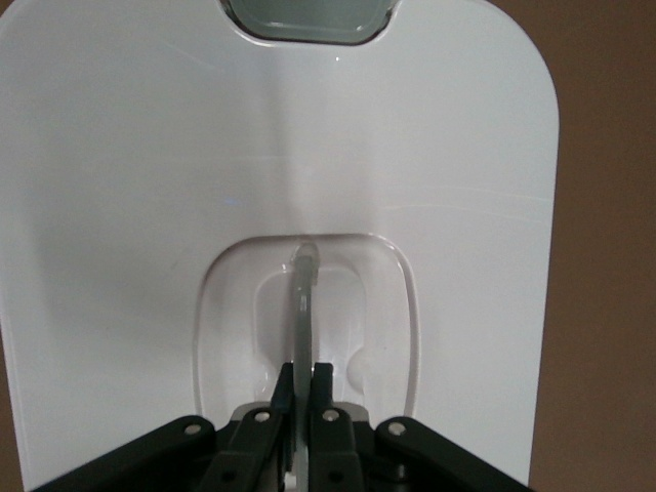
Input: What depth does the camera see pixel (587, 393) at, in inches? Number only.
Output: 16
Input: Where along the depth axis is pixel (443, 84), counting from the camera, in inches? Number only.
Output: 7
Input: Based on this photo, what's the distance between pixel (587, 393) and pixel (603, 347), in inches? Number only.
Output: 2
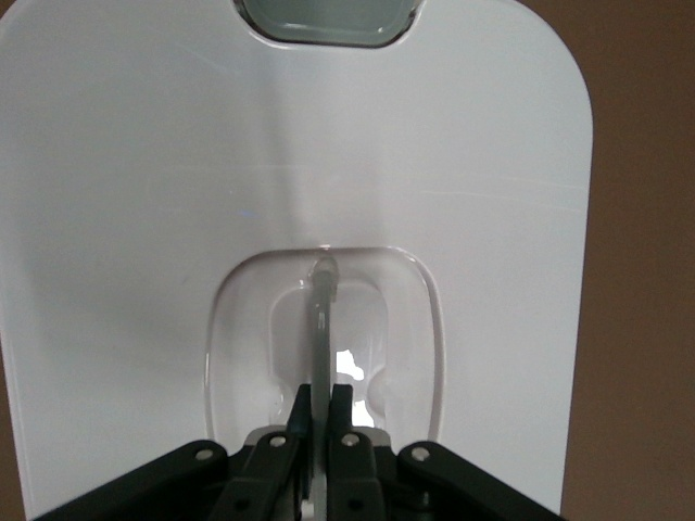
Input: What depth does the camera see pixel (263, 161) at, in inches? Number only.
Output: 7
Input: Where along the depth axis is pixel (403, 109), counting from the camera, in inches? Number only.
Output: 7
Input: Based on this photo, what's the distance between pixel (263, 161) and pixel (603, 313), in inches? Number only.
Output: 14
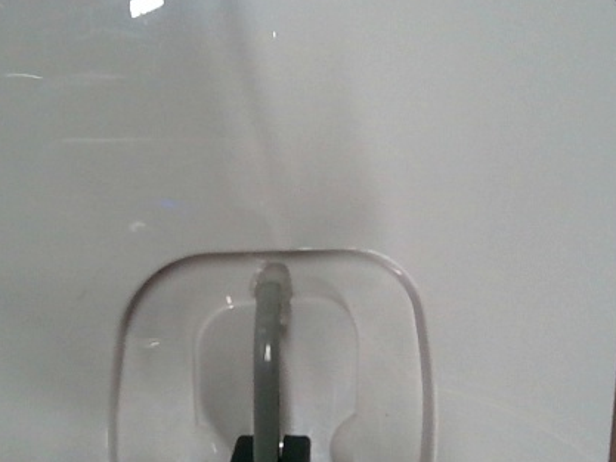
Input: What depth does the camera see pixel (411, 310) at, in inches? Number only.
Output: 7
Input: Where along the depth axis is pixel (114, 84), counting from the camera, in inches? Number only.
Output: 6
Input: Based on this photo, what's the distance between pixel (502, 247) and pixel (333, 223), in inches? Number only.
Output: 2
